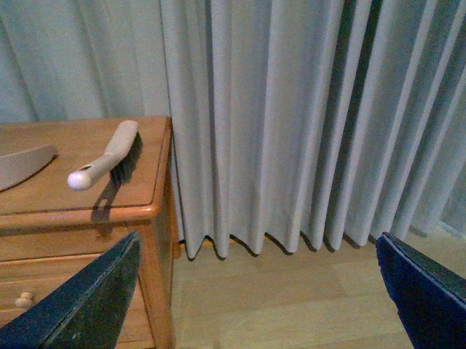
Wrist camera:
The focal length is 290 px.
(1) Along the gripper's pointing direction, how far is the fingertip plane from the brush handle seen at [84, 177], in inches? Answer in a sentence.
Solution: Projected onto the approach axis, the distance from the fingertips to the brush handle seen at [84, 177] comes to 7.8 inches.
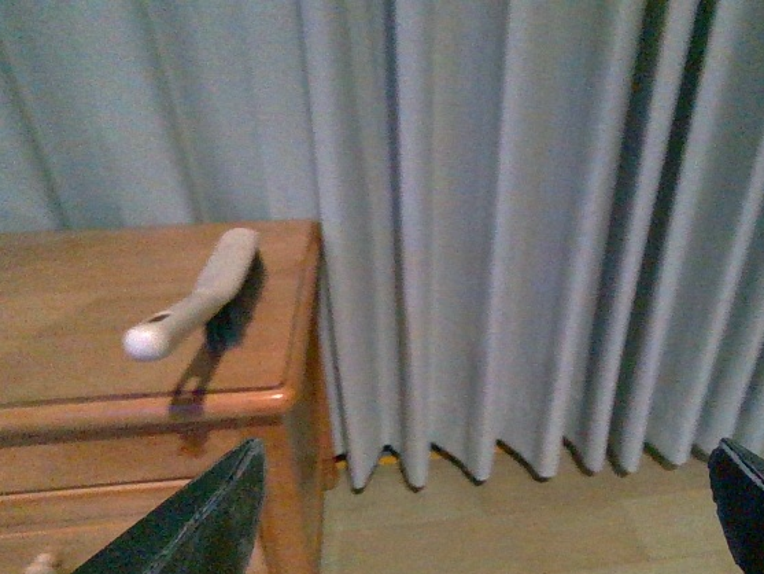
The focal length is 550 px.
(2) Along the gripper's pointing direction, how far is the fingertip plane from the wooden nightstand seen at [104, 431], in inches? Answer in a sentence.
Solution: Projected onto the approach axis, the distance from the fingertips to the wooden nightstand seen at [104, 431] comes to 10.5 inches.
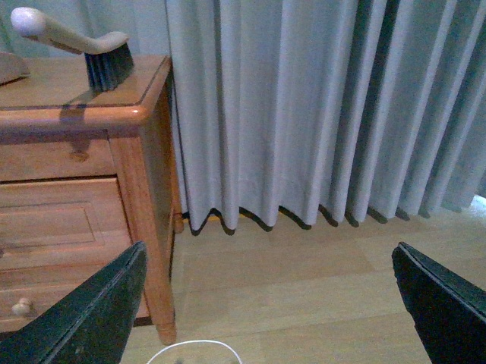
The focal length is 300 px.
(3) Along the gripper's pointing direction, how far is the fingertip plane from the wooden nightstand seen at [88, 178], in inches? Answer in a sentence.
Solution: Projected onto the approach axis, the distance from the fingertips to the wooden nightstand seen at [88, 178] comes to 11.6 inches.
